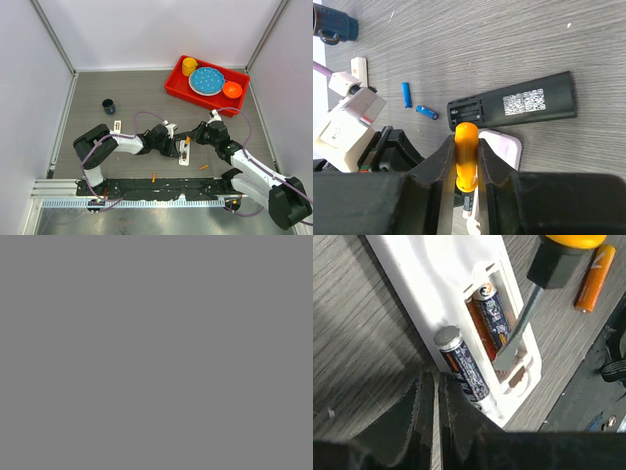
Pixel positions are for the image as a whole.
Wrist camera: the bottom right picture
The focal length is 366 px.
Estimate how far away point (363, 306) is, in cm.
12.8
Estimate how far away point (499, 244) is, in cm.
14.0
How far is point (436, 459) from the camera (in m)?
0.17
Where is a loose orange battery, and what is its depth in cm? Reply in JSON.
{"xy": [595, 278], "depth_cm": 22.2}
